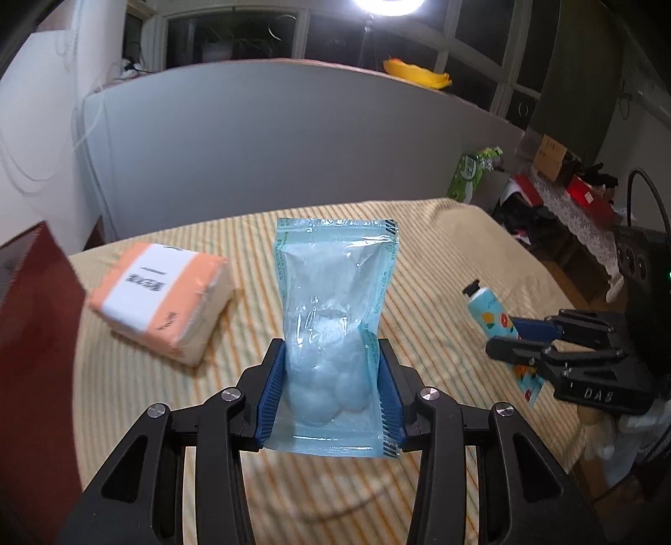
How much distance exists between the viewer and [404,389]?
0.261 ft

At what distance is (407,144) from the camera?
67.4cm

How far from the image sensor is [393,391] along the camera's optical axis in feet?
0.26

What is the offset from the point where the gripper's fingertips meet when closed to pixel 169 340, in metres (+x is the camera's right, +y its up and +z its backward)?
(-0.102, -0.004, -0.006)

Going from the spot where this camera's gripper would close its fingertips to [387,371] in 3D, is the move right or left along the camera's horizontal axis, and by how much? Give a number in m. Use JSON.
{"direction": "right", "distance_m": 0.022}

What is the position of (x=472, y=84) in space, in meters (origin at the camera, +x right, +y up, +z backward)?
(0.996, 1.377, -1.226)

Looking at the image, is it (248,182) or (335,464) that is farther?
(248,182)

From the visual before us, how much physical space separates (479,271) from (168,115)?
0.66m

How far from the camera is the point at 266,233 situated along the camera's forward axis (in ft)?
0.92

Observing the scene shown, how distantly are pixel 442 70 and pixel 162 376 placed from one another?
1.89m

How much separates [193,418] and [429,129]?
842mm

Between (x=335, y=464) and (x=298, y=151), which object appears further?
(x=298, y=151)

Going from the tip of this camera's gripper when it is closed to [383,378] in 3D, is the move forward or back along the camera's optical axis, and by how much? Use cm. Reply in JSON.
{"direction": "back", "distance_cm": 3.5}

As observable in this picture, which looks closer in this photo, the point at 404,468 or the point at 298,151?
the point at 404,468

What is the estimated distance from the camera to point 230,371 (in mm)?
171

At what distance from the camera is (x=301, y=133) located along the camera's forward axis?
1.818ft

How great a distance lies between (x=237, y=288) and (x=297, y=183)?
1.663 ft

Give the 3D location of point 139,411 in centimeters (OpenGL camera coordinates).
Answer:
(-14.2, -9.8, -13.3)

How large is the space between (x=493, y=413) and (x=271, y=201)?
27.25 inches

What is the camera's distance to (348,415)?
10.0 centimetres

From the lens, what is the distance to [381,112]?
573 millimetres

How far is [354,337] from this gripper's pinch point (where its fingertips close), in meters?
0.03

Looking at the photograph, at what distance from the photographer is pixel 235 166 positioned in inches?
21.86

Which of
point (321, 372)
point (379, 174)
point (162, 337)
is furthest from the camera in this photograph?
point (379, 174)

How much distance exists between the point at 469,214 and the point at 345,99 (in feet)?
1.32

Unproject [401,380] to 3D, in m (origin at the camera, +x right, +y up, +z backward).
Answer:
(0.025, -0.036, -0.084)

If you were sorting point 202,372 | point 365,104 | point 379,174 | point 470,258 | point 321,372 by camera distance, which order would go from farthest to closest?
point 379,174, point 365,104, point 470,258, point 202,372, point 321,372
